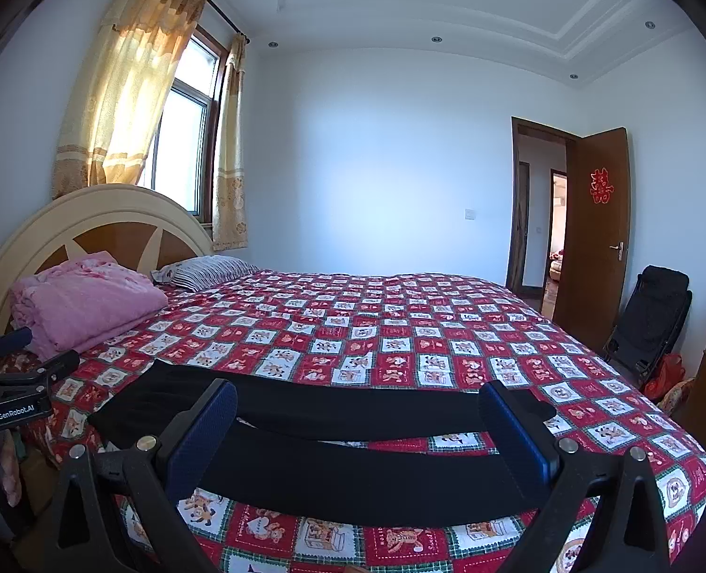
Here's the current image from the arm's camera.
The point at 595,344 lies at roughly 1.9 meters from the camera.
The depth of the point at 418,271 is 2.5 meters.
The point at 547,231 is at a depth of 3.7 meters.
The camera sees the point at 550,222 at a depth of 3.6 meters.
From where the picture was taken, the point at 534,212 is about 3.6 meters away.
